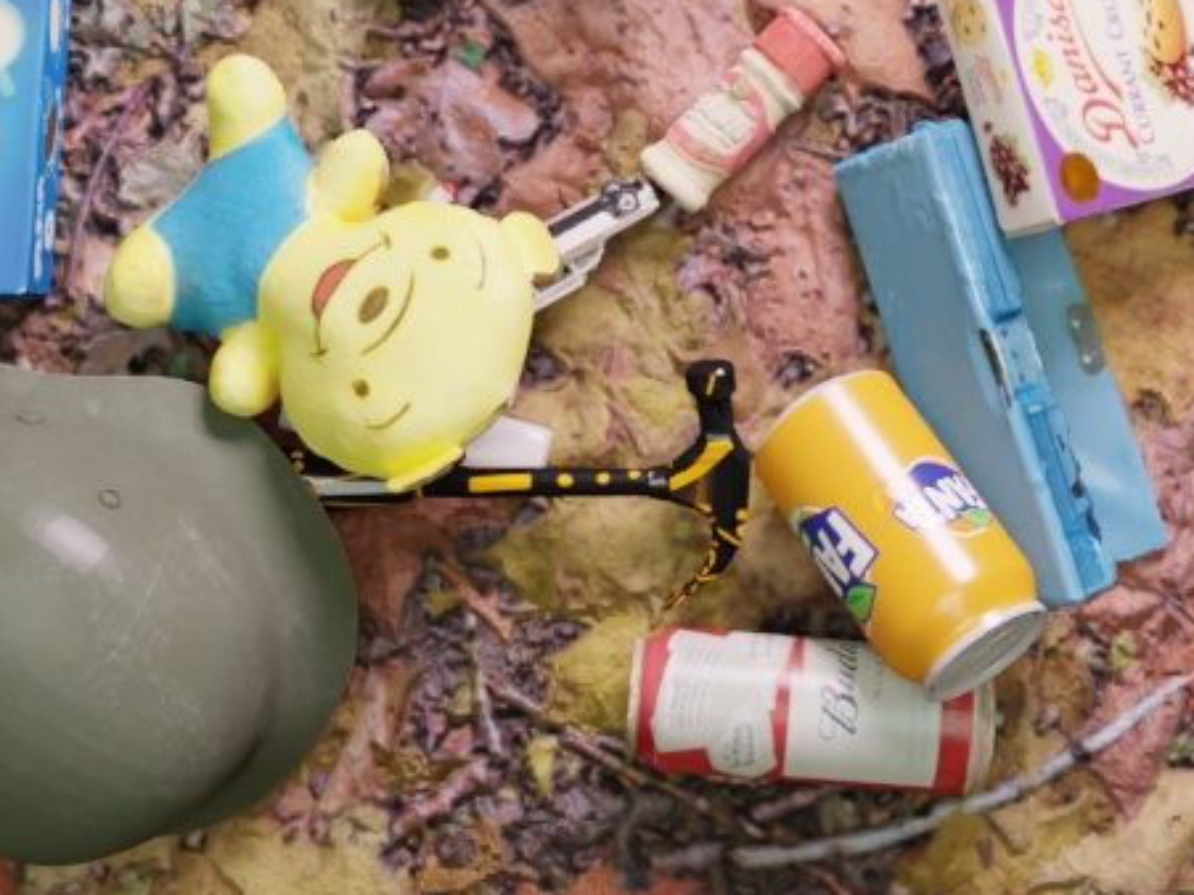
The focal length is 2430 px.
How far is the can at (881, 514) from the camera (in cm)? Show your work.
Edge pixels: (801, 395), (1001, 671)
Actual span ≈ 15.7 cm
Span in pixels = √((1001 - 801)² + (671 - 395)²) = 341 px
Depth = focal length · actual span / span in pixels = 2430 · 15.7 / 341 = 111.9 cm
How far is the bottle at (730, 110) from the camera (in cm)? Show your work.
Edge pixels: (822, 28), (660, 191)
Actual span ≈ 11.2 cm
Span in pixels = √((822 - 660)² + (191 - 28)²) = 230 px
Depth = focal length · actual span / span in pixels = 2430 · 11.2 / 230 = 118.3 cm
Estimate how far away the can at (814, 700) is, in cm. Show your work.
Edge pixels: (628, 698), (994, 723)
Actual span ≈ 17.2 cm
Span in pixels = √((994 - 628)² + (723 - 698)²) = 367 px
Depth = focal length · actual span / span in pixels = 2430 · 17.2 / 367 = 113.9 cm
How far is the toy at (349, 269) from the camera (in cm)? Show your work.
Edge pixels: (149, 217), (500, 417)
Actual span ≈ 18.7 cm
Span in pixels = √((500 - 149)² + (417 - 217)²) = 404 px
Depth = focal length · actual span / span in pixels = 2430 · 18.7 / 404 = 112.5 cm
